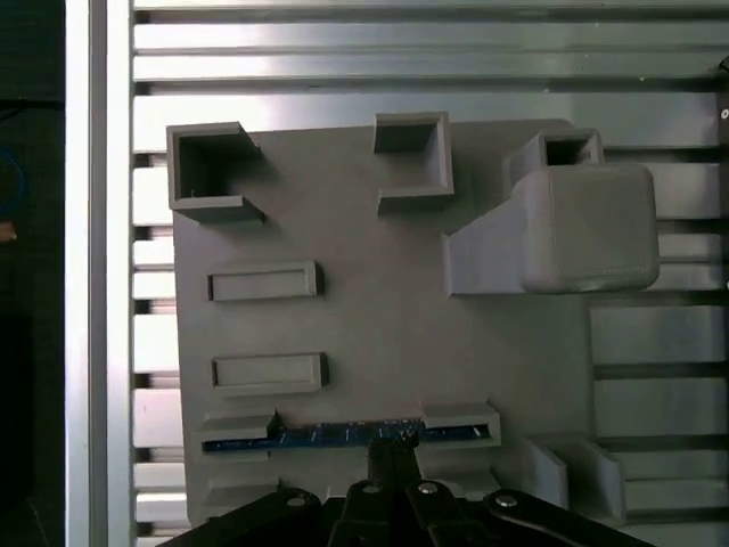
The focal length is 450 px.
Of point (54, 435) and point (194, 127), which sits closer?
point (194, 127)

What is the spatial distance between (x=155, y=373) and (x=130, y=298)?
0.141ft

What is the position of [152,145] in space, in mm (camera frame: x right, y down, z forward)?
(-115, -73, 244)

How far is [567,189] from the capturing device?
0.099 metres

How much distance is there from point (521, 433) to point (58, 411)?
44.46 inches

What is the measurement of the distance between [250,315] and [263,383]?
0.119 feet

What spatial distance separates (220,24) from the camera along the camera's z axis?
0.247 meters

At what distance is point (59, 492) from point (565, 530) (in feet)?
4.095

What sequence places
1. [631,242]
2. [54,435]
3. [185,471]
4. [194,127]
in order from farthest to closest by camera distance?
[54,435], [185,471], [194,127], [631,242]

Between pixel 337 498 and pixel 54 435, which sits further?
pixel 54 435

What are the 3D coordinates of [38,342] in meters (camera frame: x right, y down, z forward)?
(-0.749, 0.145, 1.029)

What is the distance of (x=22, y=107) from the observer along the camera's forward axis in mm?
1025

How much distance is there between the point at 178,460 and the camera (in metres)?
0.241

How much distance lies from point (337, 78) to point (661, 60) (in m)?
0.181

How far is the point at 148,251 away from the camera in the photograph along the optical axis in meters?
0.243

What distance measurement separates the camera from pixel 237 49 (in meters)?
0.248

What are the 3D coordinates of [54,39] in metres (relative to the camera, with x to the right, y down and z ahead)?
(-0.735, -0.572, 1.062)

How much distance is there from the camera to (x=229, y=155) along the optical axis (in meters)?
0.228

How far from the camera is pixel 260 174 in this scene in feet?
0.780

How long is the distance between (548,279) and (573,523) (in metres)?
0.055

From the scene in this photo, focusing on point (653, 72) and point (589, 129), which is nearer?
point (589, 129)

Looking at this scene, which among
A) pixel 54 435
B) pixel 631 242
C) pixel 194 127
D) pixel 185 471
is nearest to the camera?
pixel 631 242

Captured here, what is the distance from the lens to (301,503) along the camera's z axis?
10.7cm
